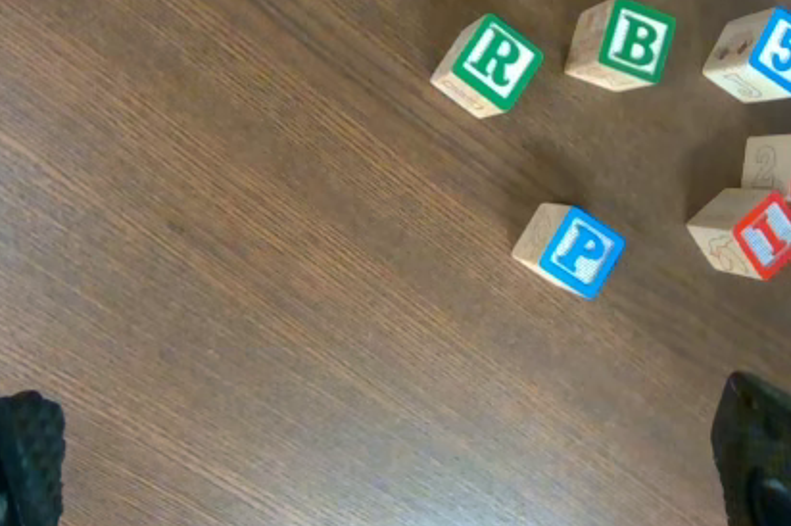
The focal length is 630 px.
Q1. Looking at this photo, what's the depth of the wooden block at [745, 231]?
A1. 27.7 centimeters.

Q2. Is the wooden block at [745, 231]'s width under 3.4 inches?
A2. Yes.

